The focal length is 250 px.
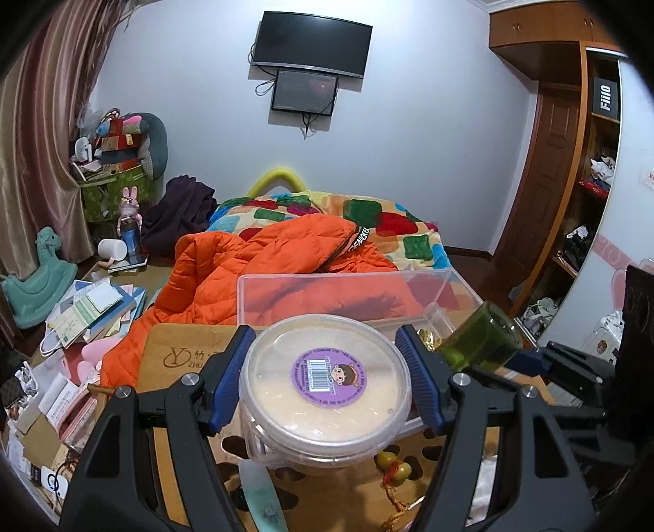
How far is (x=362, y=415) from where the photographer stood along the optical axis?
8.0cm

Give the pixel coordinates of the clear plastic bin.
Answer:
[348,295]

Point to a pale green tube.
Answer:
(262,495)

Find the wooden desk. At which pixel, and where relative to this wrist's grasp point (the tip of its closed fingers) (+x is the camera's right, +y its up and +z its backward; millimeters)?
(176, 352), offset (-154, -55, -81)

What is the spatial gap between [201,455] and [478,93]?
93.71 inches

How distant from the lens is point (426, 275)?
275 mm

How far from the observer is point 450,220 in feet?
6.75

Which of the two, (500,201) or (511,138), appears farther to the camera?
(500,201)

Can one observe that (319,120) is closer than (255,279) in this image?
No

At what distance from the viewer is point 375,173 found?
1748 mm

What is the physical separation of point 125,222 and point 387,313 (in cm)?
102.5

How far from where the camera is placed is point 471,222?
6.883 feet

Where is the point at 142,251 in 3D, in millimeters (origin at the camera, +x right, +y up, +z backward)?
(-740, 52, -808)

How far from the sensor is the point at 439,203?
1952 mm

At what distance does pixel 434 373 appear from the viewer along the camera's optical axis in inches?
3.05

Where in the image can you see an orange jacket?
[254,270]

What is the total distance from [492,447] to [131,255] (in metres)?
1.16

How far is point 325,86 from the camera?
1.31 meters

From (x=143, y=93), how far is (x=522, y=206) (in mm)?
3286

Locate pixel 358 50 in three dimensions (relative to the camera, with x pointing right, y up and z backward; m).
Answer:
(0.207, 1.400, -1.193)
